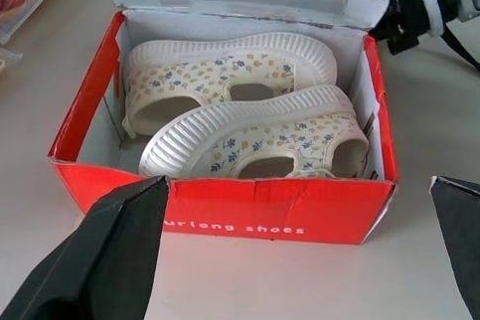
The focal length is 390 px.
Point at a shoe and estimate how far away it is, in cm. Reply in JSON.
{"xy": [173, 77], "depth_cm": 28.8}
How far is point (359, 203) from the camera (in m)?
0.230
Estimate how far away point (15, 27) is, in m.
0.350
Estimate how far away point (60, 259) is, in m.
0.065
